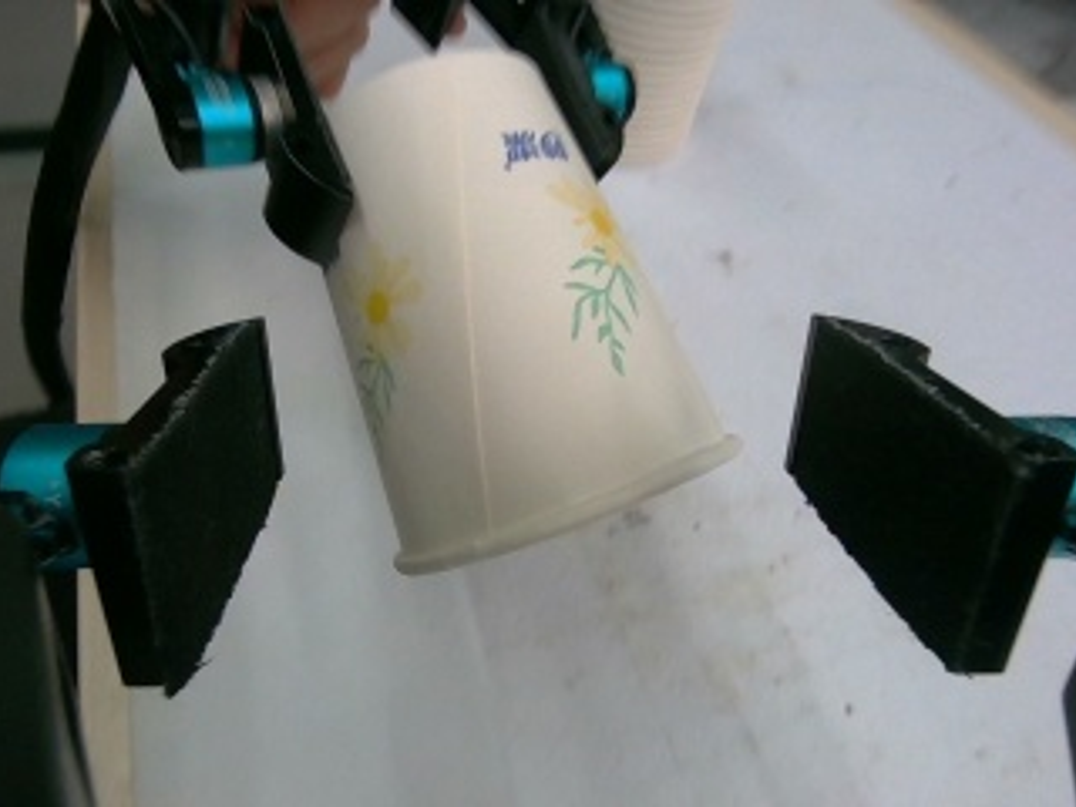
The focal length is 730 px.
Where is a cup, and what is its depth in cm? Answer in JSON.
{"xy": [539, 411], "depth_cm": 10.8}
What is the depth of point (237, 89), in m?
0.121
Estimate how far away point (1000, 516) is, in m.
0.069
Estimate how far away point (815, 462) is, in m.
0.104
